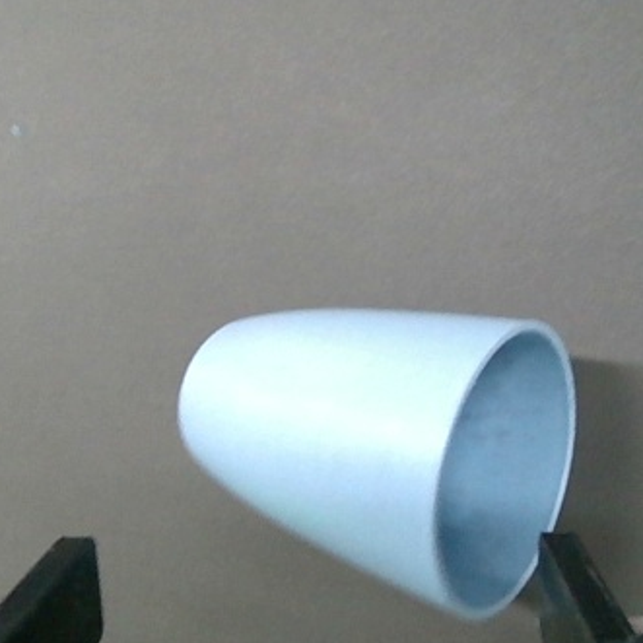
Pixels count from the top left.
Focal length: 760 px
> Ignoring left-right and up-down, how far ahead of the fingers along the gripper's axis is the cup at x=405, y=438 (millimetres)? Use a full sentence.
In the pointing direction, the distance still to close between the jaws and the cup at x=405, y=438 is 14 millimetres.
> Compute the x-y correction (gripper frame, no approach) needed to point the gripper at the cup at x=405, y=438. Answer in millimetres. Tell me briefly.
Shift 19 millimetres right and 29 millimetres up.
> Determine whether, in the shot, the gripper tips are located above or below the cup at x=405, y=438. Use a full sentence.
The gripper tips appear below the cup at x=405, y=438 in the shot.
